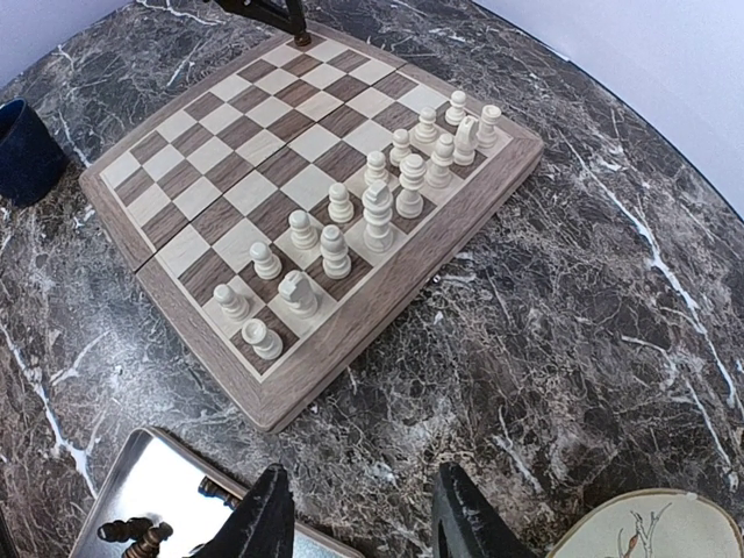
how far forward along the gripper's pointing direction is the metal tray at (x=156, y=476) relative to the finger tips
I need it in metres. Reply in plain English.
Along the gripper's pointing direction, the metal tray at (x=156, y=476) lies ahead of the fingertips by 0.074 metres.

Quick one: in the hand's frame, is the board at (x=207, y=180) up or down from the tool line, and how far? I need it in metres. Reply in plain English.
The TCP, moving up or down in gripper coordinates to center on the board at (x=207, y=180), needs to go 0.035 metres up.

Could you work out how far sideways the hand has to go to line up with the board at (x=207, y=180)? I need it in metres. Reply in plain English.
The left/right displacement of the board at (x=207, y=180) relative to the tool tip is 0.115 metres left.

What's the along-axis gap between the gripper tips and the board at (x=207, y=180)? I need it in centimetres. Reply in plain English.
Measured along the approach axis, the fingertips are short of the board at (x=207, y=180) by 21.7 centimetres.

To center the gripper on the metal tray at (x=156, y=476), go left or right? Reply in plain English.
In the photo, the metal tray at (x=156, y=476) is found to the left of the gripper.

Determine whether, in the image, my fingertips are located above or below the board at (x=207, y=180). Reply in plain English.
The fingertips appear below the board at (x=207, y=180) in the image.

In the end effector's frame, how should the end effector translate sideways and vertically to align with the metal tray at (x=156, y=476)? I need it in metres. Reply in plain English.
The in-plane displacement from the gripper axis to the metal tray at (x=156, y=476) amounts to 0.133 metres left and 0.118 metres down.

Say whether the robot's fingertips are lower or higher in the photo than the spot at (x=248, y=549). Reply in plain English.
The robot's fingertips are higher in the photo.

